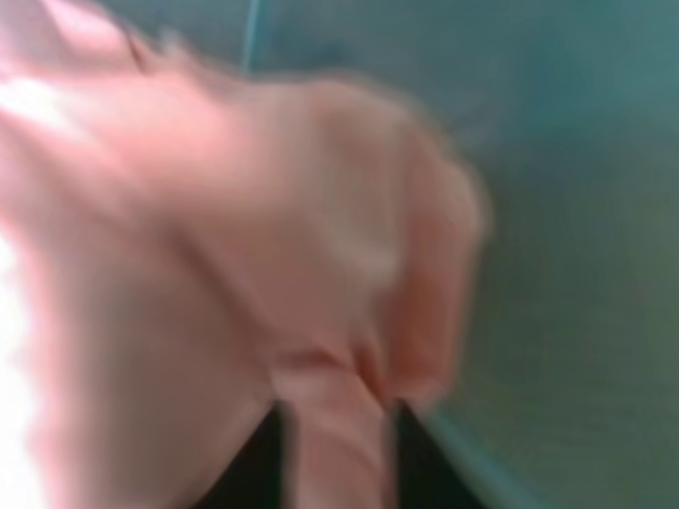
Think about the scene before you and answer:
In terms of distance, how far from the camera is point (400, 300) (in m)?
0.170

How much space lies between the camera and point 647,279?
205mm

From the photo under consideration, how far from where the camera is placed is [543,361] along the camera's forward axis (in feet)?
0.630

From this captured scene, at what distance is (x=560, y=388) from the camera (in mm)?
195

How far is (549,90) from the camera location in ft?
0.598

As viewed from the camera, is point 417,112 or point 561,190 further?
point 561,190

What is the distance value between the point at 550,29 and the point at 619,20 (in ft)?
0.107

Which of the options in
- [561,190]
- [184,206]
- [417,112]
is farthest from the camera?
[561,190]

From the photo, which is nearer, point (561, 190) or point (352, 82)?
point (352, 82)

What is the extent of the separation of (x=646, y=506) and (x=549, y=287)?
0.117 metres

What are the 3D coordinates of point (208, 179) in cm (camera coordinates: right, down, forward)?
(-3.7, -2.1, 14.0)

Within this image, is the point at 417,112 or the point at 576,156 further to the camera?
the point at 576,156

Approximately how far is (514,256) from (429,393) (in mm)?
60

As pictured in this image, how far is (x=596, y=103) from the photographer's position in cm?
18.9

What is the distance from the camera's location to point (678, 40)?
7.83 inches

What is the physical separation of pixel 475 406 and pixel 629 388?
76mm

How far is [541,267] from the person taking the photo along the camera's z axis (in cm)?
18.8

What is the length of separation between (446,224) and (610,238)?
75mm

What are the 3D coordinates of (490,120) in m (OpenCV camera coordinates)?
(0.054, -0.048, 0.176)

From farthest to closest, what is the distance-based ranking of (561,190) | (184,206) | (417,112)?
(561,190) > (417,112) > (184,206)

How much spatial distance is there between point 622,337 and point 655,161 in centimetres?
7.4

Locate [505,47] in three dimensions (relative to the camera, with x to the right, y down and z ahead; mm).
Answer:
(59, -74, 175)

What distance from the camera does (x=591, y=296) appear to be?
196 mm
